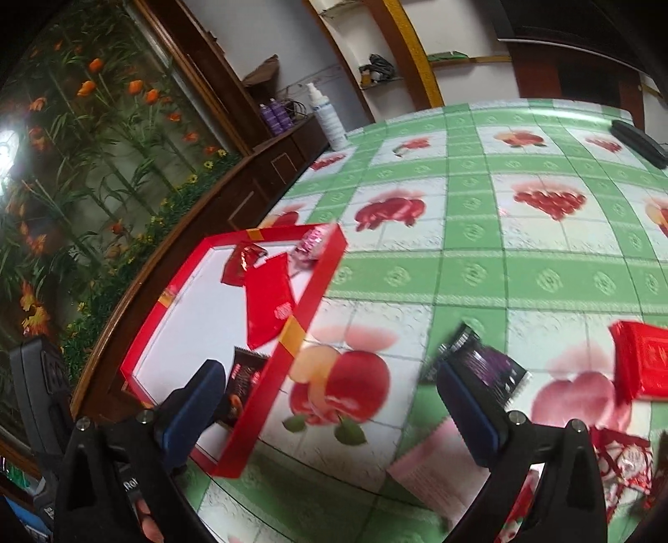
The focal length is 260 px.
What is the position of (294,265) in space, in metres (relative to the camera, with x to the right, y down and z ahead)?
(-0.037, -0.024, 0.269)

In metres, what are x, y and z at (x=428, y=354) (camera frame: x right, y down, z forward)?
(0.069, 0.047, 0.166)

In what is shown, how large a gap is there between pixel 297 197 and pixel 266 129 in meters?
1.18

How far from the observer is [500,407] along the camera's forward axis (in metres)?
0.07

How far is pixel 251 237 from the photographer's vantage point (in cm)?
34.7

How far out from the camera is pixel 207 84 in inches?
35.14

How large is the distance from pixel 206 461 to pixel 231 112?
1620 mm

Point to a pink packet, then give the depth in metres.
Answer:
(434,468), 0.110 metres

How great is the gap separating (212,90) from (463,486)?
1576 millimetres

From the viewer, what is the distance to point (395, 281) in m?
0.22

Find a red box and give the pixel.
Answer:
(645, 364)

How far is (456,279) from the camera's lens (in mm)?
193

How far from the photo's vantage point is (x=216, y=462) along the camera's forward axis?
16.7cm

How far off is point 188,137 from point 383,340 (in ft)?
4.32

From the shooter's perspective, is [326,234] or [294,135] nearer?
[326,234]

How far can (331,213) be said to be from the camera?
347 millimetres

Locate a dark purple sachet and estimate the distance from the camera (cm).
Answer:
(489,368), 12.5 cm

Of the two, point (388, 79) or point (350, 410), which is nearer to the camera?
point (350, 410)

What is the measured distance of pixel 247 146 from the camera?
3.823ft

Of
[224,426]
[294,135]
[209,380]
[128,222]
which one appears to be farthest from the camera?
[294,135]
